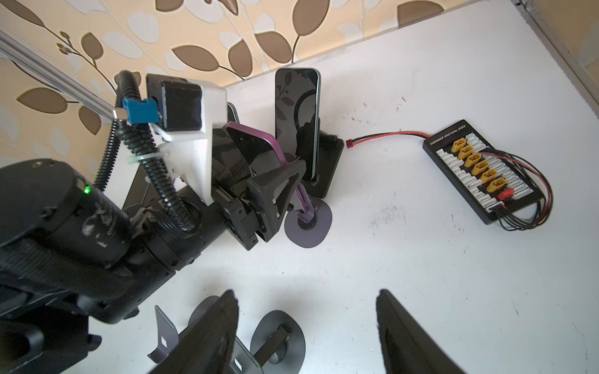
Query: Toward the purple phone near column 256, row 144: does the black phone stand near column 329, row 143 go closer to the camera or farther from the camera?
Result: Closer.
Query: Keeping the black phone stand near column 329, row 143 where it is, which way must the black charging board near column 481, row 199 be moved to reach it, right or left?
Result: Left.
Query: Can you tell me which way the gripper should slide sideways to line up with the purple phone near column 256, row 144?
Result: Left.
